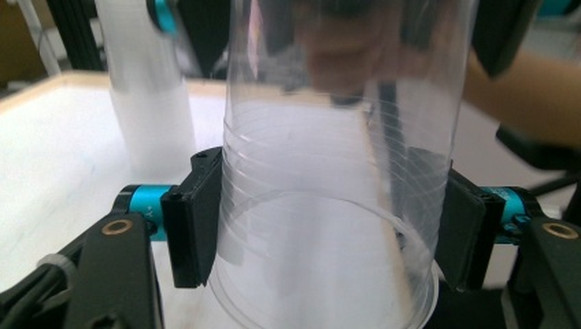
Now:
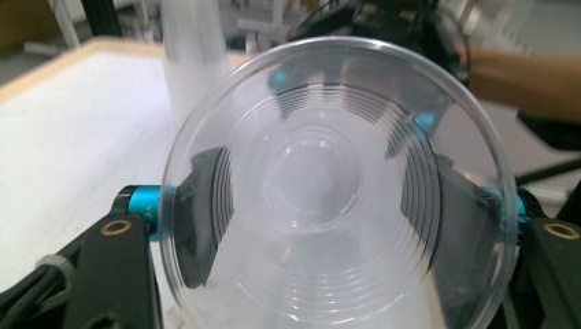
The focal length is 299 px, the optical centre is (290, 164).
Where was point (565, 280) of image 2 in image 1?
on the gripper
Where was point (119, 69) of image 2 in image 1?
[81, 102]
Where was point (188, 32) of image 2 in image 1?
[134, 57]
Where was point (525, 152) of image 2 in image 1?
[513, 176]
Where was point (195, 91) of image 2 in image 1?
[146, 122]
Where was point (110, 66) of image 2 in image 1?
[71, 99]
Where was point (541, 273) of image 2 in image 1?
on the gripper
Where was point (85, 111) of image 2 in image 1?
[32, 148]
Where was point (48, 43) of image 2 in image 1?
[32, 81]
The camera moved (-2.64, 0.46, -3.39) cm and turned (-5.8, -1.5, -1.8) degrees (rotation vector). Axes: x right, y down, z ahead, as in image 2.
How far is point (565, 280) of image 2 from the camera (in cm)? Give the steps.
In image 1: it moves with the camera, so can't triangulate
Depth by eye ≈ 6.0 cm
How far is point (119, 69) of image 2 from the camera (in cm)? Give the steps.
In image 1: (81, 102)
Lens distortion: small
With the camera's turn undone = (81, 102) rotated by (5.8, 1.5, 1.8) degrees = (89, 65)
Shift in x = 89 - 119 = -30 px
Pixels from centre = 89 - 290 = -201 px
Depth = (focal length * move right - pixels from centre * move ahead) / shift = (299 * (-2.64) - (-201) * (-3.39)) / (-30) = (-789.36 - 681.39) / (-30) = -1470.75 / (-30) = 49.0 cm
